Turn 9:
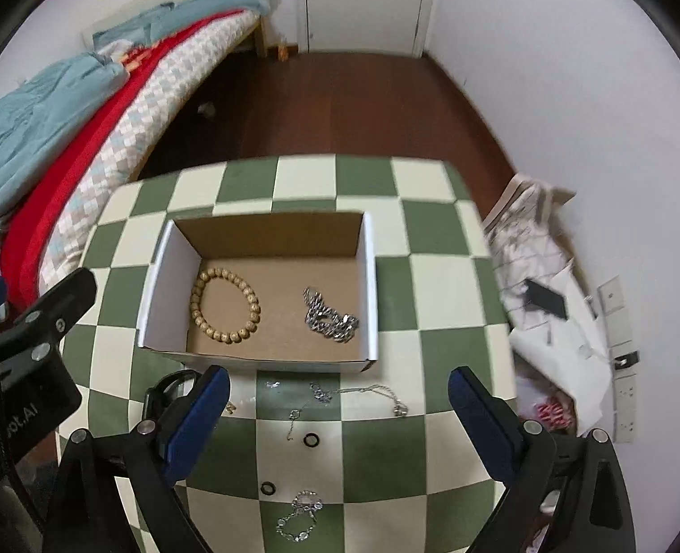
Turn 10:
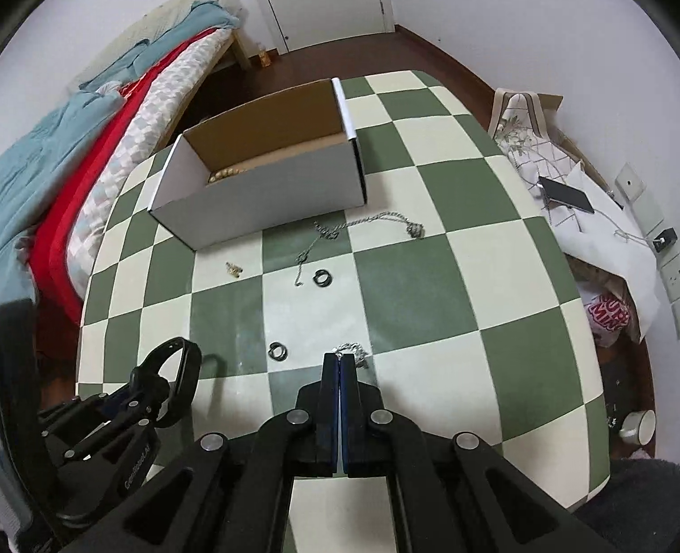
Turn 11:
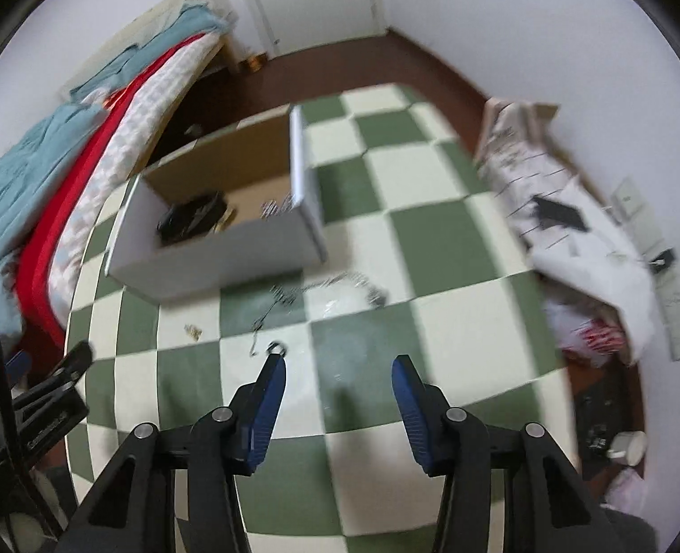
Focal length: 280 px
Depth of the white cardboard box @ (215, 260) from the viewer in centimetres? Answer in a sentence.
The camera is separated from the white cardboard box @ (215, 260) by 18.7cm.

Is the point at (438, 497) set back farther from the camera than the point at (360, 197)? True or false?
False.

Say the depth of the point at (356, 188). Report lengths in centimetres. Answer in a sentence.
In this image, the depth of the point at (356, 188) is roughly 24.6cm.

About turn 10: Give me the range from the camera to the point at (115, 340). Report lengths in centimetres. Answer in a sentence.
The photo places the point at (115, 340) at a depth of 23.3cm.

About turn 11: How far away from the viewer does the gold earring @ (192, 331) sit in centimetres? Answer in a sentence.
The gold earring @ (192, 331) is at a depth of 21.3cm.

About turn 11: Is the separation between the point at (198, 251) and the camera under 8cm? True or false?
False.

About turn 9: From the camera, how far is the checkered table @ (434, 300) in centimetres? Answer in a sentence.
The checkered table @ (434, 300) has a depth from the camera of 26.9cm.

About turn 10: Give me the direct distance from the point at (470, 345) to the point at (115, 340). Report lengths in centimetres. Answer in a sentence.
The vector from the point at (470, 345) to the point at (115, 340) has a length of 35.5cm.

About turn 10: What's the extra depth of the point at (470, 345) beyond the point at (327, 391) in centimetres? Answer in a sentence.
Relative to the point at (327, 391), the point at (470, 345) is further back by 7.8cm.

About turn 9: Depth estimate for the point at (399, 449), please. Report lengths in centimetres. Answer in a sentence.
The camera is separated from the point at (399, 449) by 20.7cm.

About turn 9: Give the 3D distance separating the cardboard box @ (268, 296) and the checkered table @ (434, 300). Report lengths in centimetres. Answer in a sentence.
The cardboard box @ (268, 296) and the checkered table @ (434, 300) are 16.6cm apart.

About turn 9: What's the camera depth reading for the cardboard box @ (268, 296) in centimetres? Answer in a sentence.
The depth of the cardboard box @ (268, 296) is 26.6cm.

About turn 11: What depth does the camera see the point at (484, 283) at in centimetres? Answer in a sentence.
The point at (484, 283) has a depth from the camera of 18.8cm.

